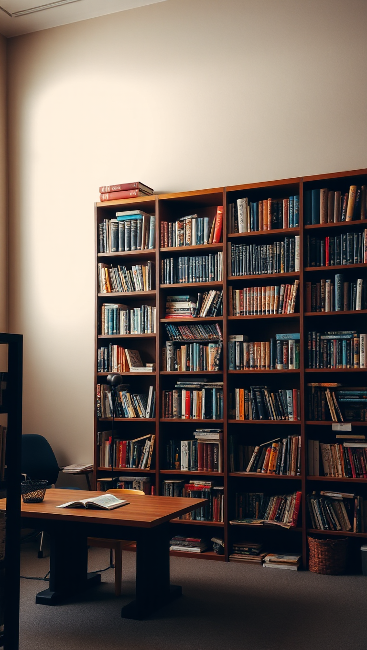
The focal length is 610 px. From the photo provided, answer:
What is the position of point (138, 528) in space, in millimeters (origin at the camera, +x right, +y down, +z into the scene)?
(-250, 1129, 3389)

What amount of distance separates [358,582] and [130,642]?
169cm

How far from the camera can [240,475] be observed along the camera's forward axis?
4.58 meters

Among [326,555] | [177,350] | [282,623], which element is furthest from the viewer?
[177,350]

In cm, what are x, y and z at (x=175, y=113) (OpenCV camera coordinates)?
(-7, -182, 529)

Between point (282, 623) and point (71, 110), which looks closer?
point (282, 623)

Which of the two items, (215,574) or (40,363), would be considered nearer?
(215,574)

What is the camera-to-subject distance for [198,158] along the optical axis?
518 centimetres

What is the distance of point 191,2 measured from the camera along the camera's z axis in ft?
17.3

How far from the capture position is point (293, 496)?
14.6ft

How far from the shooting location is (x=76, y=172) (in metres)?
5.64

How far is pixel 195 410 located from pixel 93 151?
2556 millimetres

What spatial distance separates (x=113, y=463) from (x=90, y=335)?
1.18 m

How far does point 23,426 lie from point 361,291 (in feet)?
10.9

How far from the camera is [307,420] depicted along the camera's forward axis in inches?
175

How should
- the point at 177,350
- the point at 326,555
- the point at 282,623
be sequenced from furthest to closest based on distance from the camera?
1. the point at 177,350
2. the point at 326,555
3. the point at 282,623

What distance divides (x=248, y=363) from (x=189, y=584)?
5.29ft

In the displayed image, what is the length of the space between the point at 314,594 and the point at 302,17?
14.0 ft

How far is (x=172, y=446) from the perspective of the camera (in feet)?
15.9

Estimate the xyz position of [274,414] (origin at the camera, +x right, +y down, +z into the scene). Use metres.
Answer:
(0.68, 0.67, 4.54)

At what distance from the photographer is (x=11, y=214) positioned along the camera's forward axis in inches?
232

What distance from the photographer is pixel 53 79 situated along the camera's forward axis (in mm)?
5801
